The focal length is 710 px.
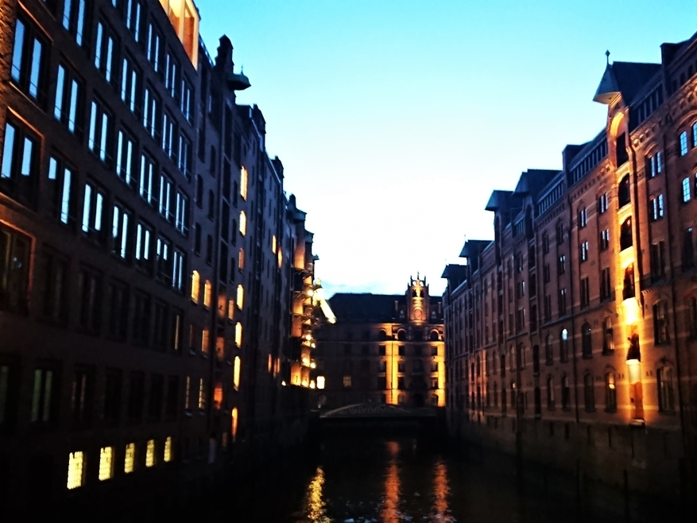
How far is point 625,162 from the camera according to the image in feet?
133

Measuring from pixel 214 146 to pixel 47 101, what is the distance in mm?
22604

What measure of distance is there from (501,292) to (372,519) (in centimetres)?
3731

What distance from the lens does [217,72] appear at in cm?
4589

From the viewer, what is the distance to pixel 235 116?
49.4m

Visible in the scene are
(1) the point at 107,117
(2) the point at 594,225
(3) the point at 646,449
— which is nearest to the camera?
(1) the point at 107,117

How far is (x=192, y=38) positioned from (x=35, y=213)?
21075 mm

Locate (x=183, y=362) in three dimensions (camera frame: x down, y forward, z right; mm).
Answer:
(5240, 37923, -8573)

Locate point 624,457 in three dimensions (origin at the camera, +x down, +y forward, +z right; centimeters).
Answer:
(1090, 3873, 1532)

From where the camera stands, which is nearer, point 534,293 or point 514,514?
point 514,514

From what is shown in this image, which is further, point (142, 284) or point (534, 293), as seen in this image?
point (534, 293)

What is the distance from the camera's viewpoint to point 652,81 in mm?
37431

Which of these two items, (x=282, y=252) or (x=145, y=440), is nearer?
(x=145, y=440)

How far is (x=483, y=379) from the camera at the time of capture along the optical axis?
77208 millimetres

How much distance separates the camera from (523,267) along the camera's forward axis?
6255 centimetres

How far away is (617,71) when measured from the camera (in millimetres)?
42992

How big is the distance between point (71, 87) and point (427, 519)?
26434 millimetres

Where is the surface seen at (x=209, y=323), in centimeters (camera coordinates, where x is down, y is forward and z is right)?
(378, 4402, -839)

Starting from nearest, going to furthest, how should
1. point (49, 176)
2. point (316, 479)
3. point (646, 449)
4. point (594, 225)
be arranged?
point (49, 176), point (646, 449), point (594, 225), point (316, 479)

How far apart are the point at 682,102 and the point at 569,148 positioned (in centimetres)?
1845

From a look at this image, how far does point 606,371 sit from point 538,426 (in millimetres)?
13768

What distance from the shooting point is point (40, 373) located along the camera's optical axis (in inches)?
895

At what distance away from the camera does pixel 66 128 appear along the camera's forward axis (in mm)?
24025
